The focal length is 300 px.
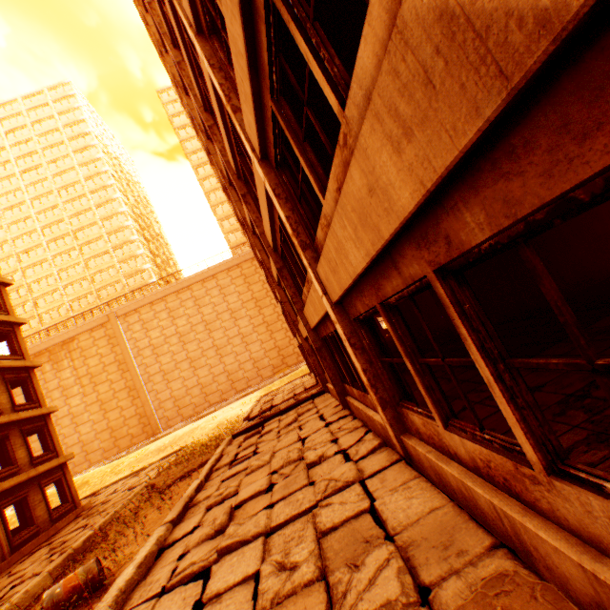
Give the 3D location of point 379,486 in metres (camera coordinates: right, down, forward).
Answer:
(1.11, 2.70, 4.54)

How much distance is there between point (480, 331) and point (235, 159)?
985 centimetres

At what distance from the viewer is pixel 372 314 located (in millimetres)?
4168

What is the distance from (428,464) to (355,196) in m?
3.65

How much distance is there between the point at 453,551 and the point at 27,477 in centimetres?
2102

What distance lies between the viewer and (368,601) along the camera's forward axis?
105 inches

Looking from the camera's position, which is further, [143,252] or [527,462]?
[143,252]

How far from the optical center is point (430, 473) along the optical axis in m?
4.22

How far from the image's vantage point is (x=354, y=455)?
6082mm

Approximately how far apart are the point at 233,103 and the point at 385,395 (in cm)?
605

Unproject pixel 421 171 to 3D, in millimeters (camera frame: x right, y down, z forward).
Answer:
(640, -734, 1671)

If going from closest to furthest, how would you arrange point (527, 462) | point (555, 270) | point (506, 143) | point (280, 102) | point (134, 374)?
point (506, 143) < point (527, 462) < point (280, 102) < point (555, 270) < point (134, 374)

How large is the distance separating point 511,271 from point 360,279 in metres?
6.95

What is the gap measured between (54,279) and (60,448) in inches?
1878

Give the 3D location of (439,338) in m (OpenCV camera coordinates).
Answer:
(5.20, 1.31, 11.77)

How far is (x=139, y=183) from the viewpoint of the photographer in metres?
78.6

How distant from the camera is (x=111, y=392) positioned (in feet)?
139

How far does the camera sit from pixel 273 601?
3.25 m

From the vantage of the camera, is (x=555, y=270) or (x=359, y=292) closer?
(x=359, y=292)

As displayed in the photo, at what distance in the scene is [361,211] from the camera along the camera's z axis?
260cm

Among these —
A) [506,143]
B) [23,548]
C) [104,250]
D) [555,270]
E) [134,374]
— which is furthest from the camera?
[104,250]

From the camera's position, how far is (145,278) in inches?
2156

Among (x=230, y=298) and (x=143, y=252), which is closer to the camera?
(x=230, y=298)
